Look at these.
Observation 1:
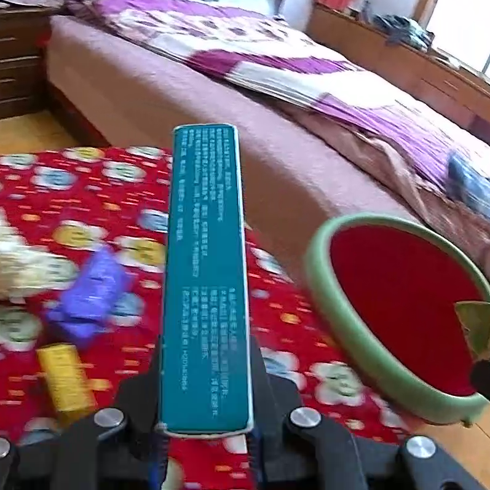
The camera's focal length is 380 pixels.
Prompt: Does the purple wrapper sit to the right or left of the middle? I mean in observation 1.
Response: left

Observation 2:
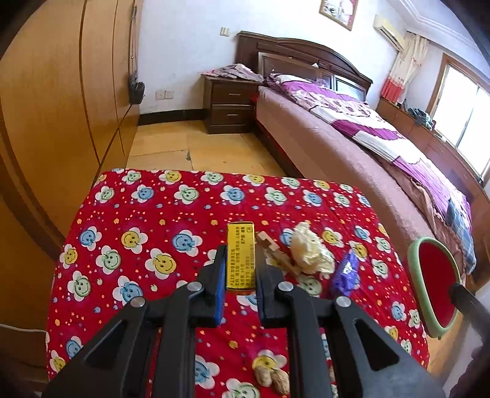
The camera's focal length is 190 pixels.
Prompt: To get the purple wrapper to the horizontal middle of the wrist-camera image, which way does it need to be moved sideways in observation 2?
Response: left

